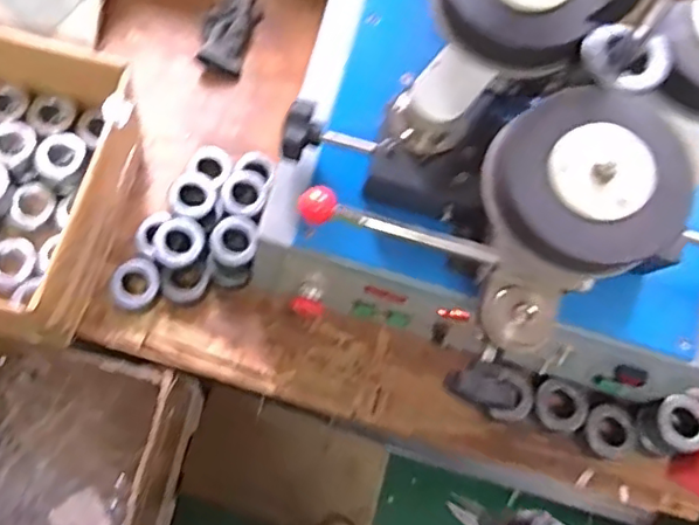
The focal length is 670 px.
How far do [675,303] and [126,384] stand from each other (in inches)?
28.75

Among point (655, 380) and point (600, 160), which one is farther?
point (655, 380)

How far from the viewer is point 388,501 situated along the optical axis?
139.9cm

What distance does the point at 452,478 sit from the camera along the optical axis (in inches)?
54.94

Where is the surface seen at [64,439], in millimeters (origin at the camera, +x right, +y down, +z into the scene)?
(-411, 253, 941)

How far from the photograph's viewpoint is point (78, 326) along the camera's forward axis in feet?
2.60

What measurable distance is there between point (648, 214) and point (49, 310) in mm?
567

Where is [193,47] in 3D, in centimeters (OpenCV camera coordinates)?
(-23.1, -31.8, 95.2)

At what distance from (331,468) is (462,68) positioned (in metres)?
0.98

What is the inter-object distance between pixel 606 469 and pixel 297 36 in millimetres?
710

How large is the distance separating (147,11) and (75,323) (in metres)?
0.50

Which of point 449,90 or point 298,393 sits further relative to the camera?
point 298,393

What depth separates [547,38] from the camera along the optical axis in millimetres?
535

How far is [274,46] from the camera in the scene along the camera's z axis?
988 millimetres

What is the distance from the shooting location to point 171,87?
37.07 inches

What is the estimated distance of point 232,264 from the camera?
0.80 meters

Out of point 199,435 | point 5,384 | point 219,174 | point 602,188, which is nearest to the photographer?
point 602,188

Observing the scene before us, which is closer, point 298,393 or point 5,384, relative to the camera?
point 298,393

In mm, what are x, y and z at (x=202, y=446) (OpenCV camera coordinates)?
(-298, 365, 1346)

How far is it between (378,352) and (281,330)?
4.93 inches

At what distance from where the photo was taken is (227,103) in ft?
3.10

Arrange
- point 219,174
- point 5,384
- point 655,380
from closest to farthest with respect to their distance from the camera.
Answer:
point 655,380 < point 219,174 < point 5,384

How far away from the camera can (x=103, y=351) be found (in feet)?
2.66
